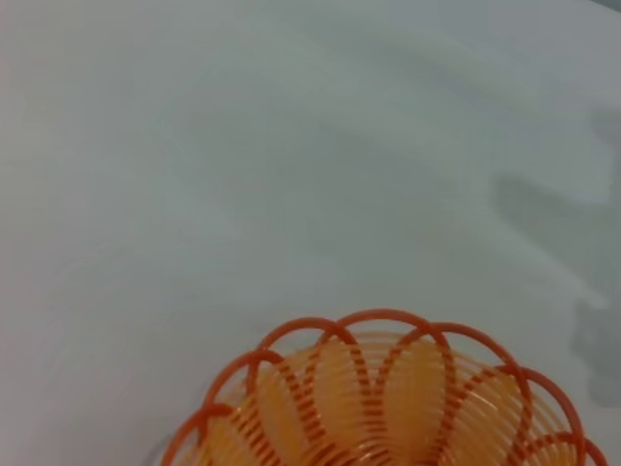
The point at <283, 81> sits 55.8 centimetres from the camera.
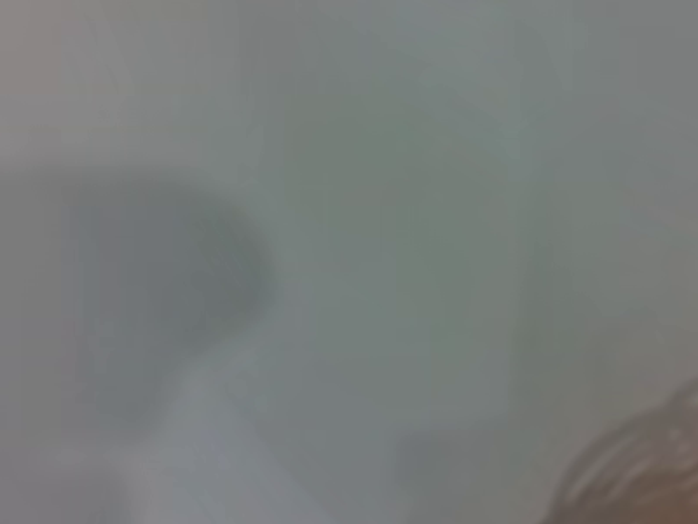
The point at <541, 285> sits 22.1 centimetres from the camera.
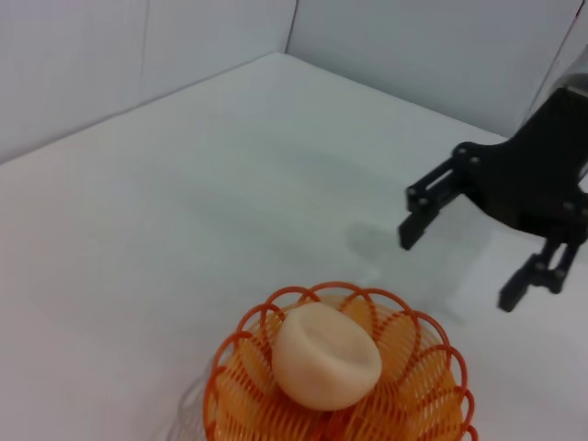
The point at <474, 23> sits 80.4 centimetres from the camera.
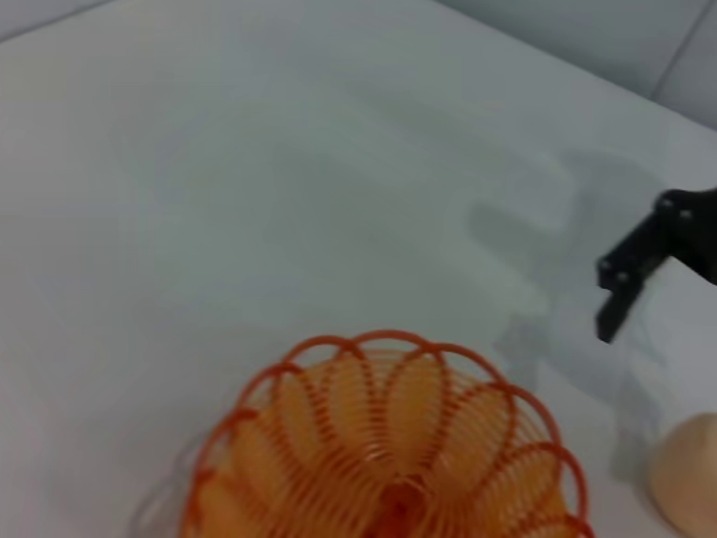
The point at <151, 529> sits 29.8 centimetres from the camera.
